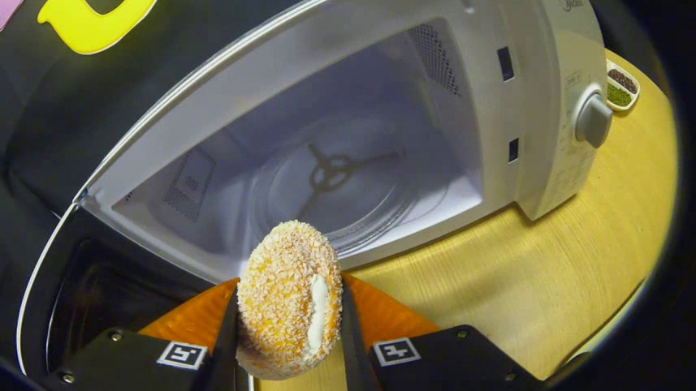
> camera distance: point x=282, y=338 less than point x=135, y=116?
yes
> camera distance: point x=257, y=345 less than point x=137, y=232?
yes
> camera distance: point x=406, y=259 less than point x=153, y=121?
no
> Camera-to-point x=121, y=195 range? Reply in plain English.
Depth: 132 mm.
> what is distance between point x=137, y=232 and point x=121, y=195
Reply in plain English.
About 47 mm apart.
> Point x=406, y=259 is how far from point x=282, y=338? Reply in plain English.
They're about 179 mm apart.
